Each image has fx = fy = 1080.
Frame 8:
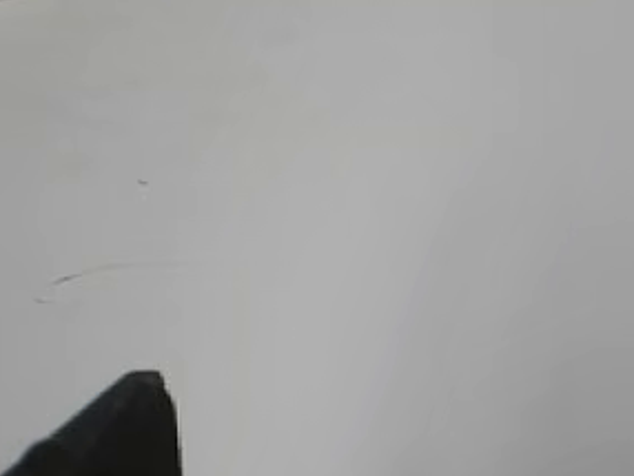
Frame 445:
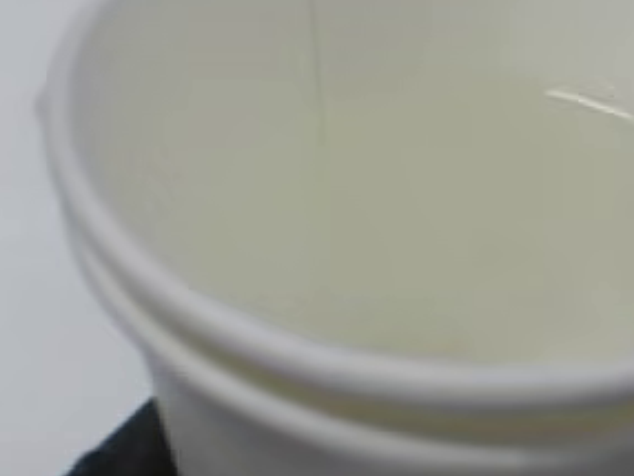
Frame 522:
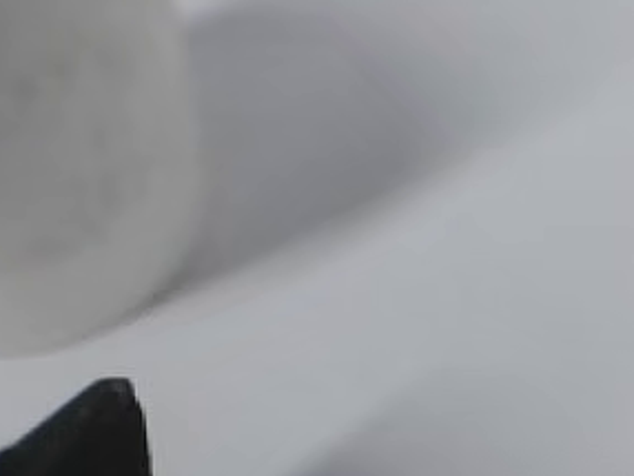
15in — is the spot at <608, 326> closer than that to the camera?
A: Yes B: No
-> A
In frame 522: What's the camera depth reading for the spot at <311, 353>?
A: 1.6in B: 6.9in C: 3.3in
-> B
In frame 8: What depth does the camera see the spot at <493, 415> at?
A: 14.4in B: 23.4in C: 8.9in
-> A
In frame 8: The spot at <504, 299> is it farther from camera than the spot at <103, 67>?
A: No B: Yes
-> A
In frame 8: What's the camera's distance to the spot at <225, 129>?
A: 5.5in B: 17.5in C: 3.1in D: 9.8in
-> B
